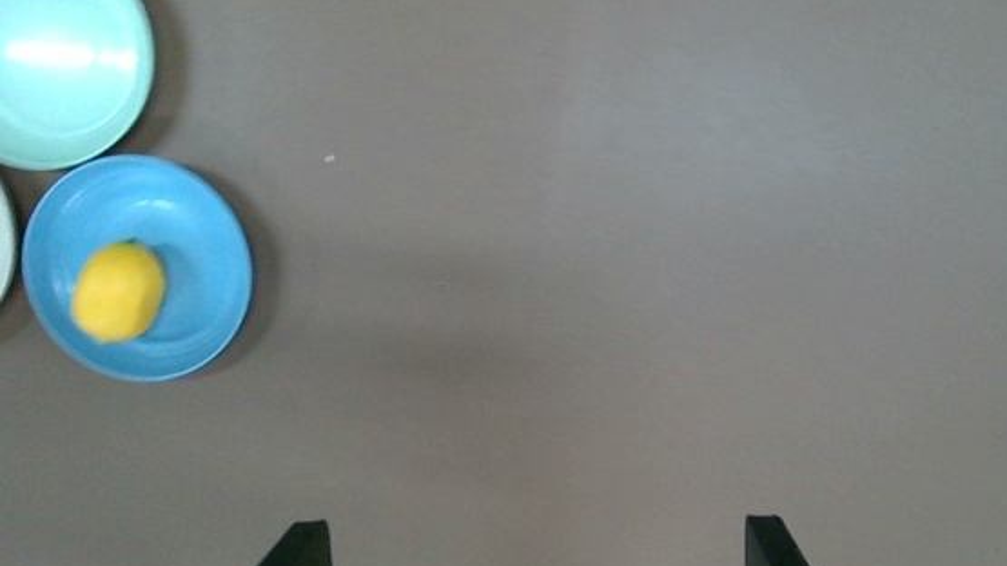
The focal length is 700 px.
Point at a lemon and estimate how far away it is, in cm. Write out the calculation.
Location: (118, 292)
Edges: (96, 339), (142, 247)
Apparent size = sqrt((142 - 96)^2 + (339 - 247)^2) = 103 px
Real size ≈ 8.4 cm
Depth = focal length * real size / apparent size = 700 * 8.4 / 103 = 57.1 cm
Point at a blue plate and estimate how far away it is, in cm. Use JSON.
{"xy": [200, 225], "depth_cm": 60.9}
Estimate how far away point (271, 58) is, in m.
0.599
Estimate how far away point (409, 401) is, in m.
0.642
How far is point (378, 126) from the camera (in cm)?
60.6
